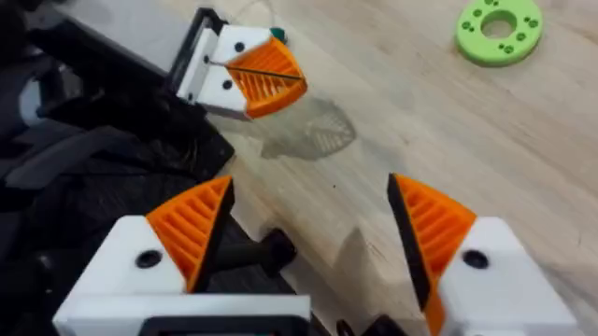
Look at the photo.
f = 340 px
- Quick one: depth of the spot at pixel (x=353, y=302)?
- about 41.5 cm
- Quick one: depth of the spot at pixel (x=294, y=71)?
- about 30.5 cm
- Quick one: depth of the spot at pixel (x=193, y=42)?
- about 32.0 cm
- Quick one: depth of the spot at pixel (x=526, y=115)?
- about 38.6 cm
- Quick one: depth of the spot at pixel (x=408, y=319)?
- about 39.0 cm
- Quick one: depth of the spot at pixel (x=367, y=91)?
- about 45.8 cm
